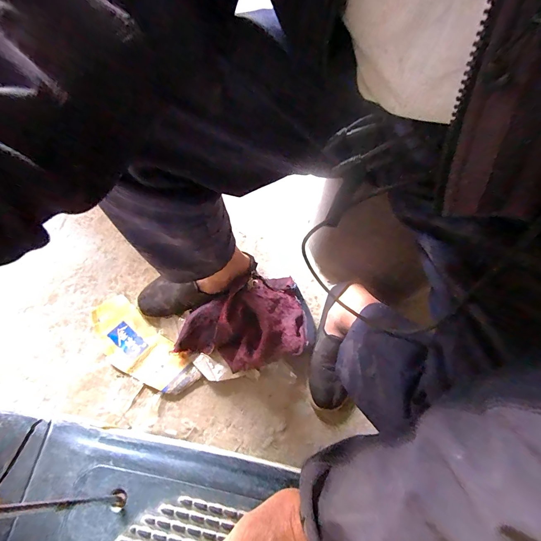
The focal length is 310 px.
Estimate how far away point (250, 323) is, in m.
0.568
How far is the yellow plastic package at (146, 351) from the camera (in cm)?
60.3
